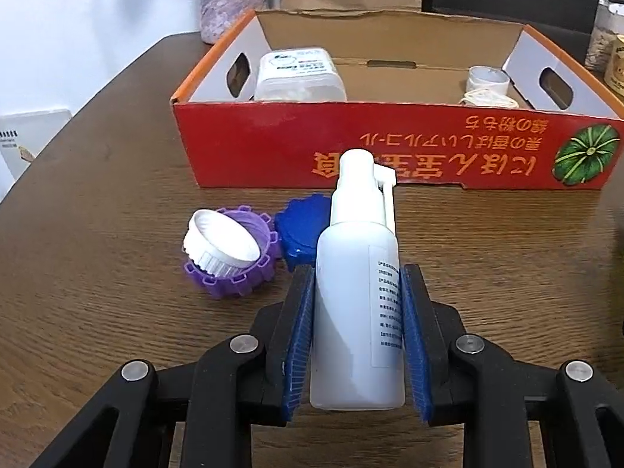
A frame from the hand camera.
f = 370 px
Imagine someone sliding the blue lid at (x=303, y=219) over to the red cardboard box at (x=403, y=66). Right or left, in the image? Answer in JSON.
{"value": "right"}
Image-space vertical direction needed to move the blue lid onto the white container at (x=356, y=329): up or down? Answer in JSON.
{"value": "down"}
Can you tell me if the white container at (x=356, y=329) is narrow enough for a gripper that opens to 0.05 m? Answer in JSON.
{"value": true}
